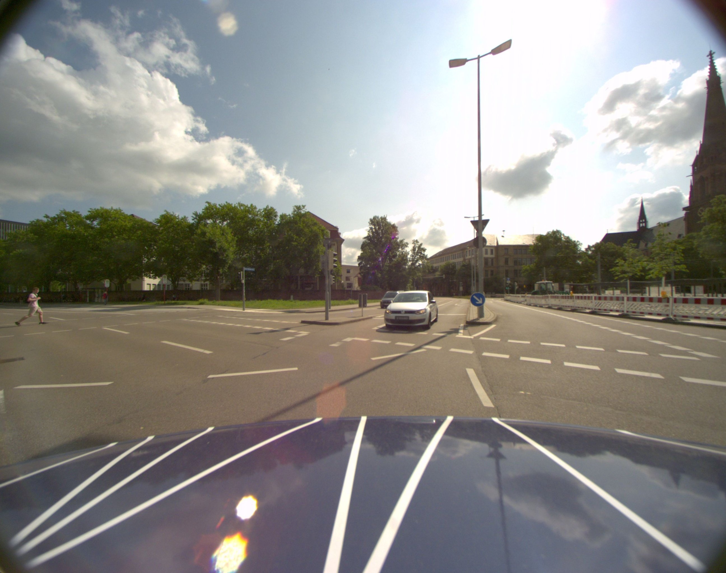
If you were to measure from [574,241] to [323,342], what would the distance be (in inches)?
3647

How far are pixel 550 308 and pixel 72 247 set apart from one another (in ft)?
231

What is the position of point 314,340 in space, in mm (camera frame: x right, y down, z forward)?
(-1550, 1615, 7995)

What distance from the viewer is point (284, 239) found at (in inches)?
2091

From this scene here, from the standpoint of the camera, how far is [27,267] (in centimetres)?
4657

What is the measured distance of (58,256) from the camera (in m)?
44.5

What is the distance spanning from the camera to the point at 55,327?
12.3 m

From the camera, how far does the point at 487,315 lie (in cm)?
1347

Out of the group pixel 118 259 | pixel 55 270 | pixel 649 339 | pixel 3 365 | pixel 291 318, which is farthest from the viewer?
pixel 55 270

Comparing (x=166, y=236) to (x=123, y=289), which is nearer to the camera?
(x=166, y=236)

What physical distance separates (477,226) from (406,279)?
168ft

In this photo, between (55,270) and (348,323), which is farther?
(55,270)

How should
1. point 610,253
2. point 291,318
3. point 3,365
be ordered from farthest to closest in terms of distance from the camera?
point 610,253 > point 291,318 > point 3,365

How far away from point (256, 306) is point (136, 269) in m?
44.7

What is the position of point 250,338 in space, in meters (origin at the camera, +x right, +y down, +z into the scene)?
(-3.88, 1.67, 8.71)

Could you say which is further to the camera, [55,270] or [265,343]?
[55,270]

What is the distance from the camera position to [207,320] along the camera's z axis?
14080 mm

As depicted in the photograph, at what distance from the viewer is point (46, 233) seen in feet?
162

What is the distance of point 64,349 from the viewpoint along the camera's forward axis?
7.68 m

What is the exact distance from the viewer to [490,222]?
11654 millimetres

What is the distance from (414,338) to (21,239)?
7152 centimetres

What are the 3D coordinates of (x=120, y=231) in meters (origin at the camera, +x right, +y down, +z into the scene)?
(-45.70, -10.87, 47.79)

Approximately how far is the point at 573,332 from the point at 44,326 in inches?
921
